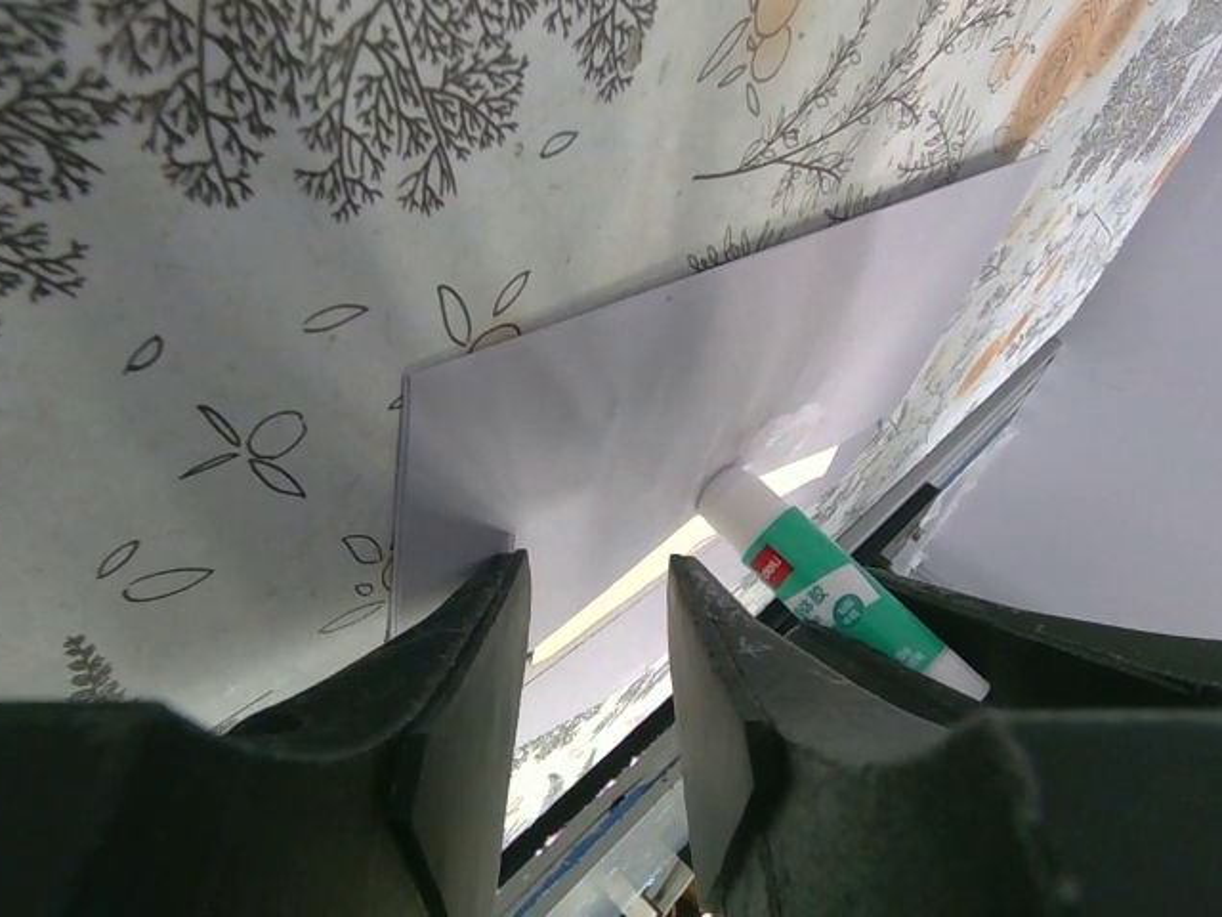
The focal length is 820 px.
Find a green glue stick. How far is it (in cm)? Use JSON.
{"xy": [797, 558], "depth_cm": 19.4}
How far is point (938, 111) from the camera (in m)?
0.174
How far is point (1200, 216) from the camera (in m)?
0.548
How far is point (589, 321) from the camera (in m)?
0.121
